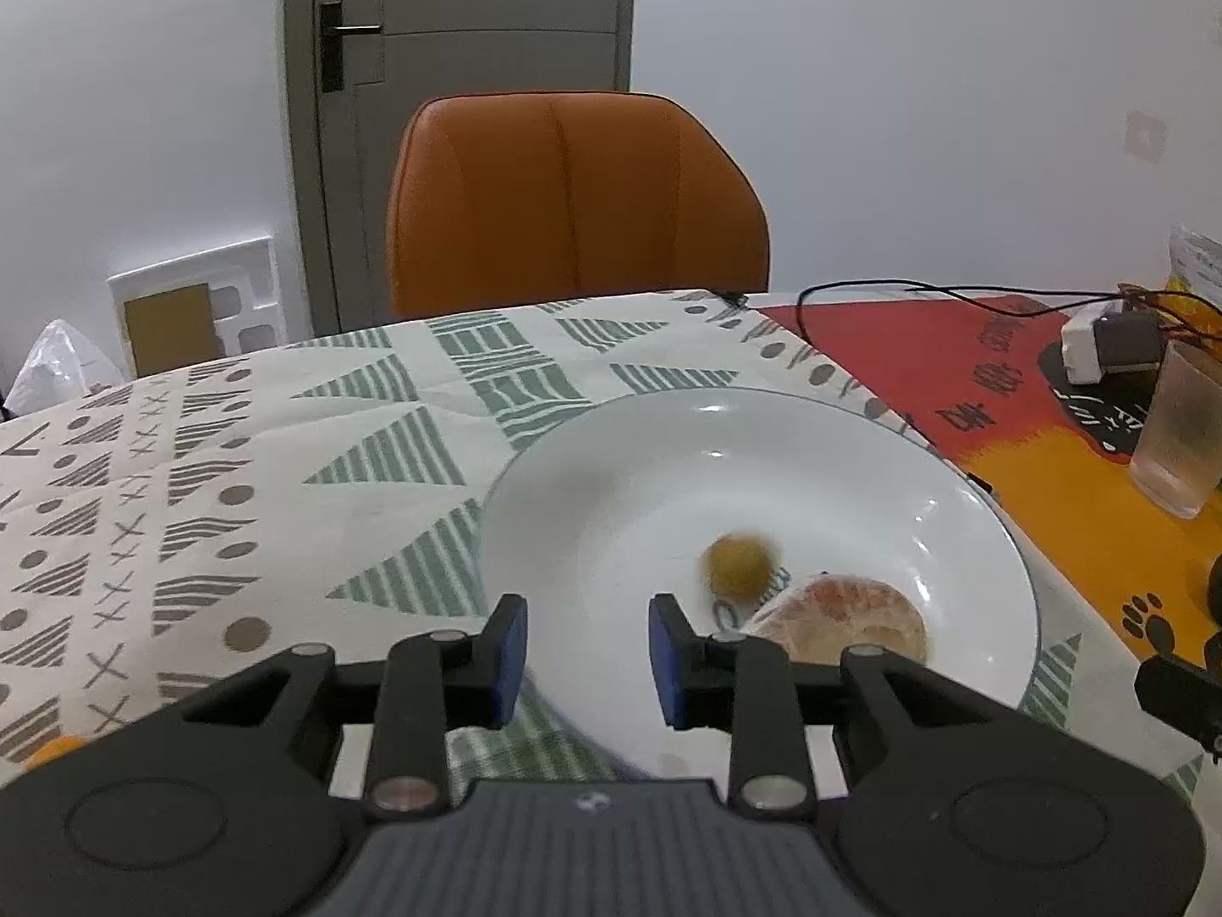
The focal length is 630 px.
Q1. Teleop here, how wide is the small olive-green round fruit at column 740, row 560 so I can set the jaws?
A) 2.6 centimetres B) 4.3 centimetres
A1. A) 2.6 centimetres

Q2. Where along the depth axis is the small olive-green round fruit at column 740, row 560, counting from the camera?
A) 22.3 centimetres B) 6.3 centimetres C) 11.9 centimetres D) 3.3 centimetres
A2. A) 22.3 centimetres

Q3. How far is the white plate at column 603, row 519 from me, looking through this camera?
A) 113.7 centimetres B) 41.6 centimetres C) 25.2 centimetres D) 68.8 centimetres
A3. C) 25.2 centimetres

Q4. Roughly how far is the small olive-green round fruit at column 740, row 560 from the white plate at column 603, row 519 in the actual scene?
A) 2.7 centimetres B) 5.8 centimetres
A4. B) 5.8 centimetres

